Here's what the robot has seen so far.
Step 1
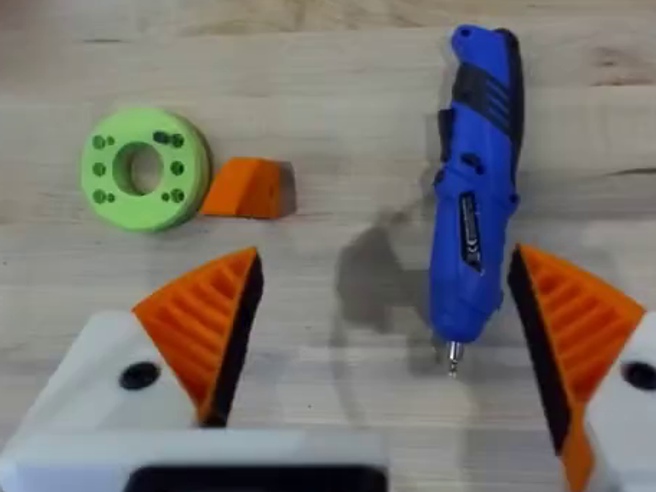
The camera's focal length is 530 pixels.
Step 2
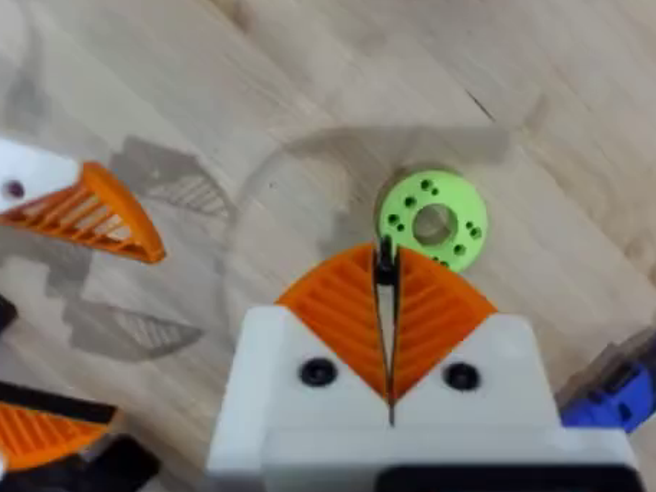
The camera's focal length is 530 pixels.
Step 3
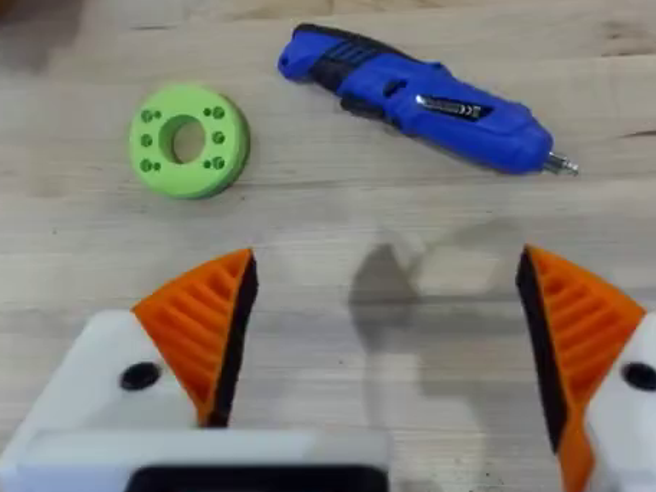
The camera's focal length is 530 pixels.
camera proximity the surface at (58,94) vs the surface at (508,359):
the surface at (508,359)
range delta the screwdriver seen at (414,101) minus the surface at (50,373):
-100 mm
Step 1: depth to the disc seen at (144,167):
400 mm
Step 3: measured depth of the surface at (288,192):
414 mm
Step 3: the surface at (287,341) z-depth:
412 mm
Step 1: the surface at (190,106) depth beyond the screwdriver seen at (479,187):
77 mm
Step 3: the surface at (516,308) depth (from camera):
376 mm
